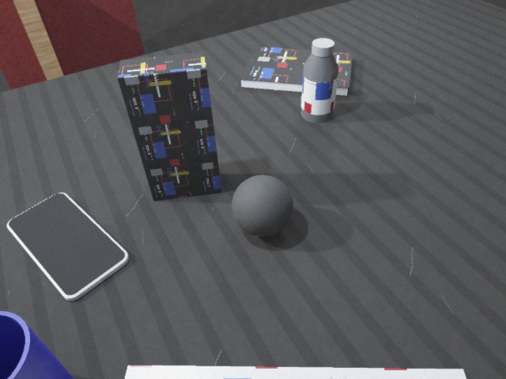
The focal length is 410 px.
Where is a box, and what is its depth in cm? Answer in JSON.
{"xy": [172, 123], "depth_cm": 44.3}
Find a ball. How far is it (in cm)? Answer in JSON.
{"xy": [262, 205], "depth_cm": 42.5}
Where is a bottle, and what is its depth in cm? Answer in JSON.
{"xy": [319, 82], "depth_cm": 57.9}
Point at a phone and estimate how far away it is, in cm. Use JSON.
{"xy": [67, 245], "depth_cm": 46.3}
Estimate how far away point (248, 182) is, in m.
0.442
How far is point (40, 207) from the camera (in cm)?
50.7
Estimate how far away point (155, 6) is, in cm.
284.3
